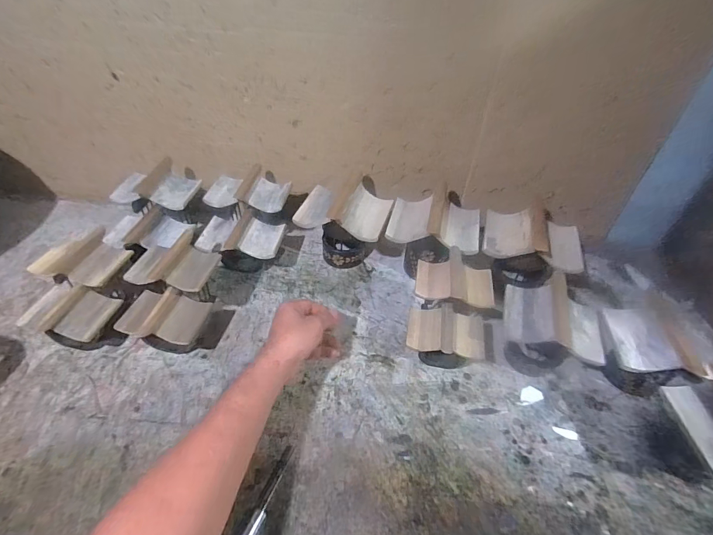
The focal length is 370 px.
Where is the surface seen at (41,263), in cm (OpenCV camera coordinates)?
(-43.8, -0.5, 51.4)

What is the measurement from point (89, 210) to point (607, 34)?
1007 millimetres

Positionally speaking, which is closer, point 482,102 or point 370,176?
point 482,102

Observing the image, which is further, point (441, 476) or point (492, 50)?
point (492, 50)

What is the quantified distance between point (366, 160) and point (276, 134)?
0.569 feet

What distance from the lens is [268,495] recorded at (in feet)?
1.360

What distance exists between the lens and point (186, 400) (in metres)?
0.509

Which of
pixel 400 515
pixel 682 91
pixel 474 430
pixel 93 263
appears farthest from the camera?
pixel 682 91

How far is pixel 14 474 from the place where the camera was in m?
0.405

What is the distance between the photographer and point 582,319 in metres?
0.519

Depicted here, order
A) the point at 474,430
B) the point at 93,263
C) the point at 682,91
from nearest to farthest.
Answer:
the point at 474,430 < the point at 93,263 < the point at 682,91

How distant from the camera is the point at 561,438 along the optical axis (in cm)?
48.2

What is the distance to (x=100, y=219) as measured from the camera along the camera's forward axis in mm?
773

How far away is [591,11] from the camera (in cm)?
55.4

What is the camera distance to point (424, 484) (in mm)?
435

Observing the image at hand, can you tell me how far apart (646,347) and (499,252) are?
0.735ft

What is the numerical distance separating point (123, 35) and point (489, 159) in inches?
26.35

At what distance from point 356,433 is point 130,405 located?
30.0 cm

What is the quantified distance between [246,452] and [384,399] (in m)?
0.211

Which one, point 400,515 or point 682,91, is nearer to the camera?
point 400,515

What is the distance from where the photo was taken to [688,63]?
0.579 meters

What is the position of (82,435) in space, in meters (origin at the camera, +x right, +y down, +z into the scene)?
(-0.333, 0.204, 0.448)

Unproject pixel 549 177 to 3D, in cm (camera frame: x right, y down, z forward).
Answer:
(36.9, -17.3, 70.9)
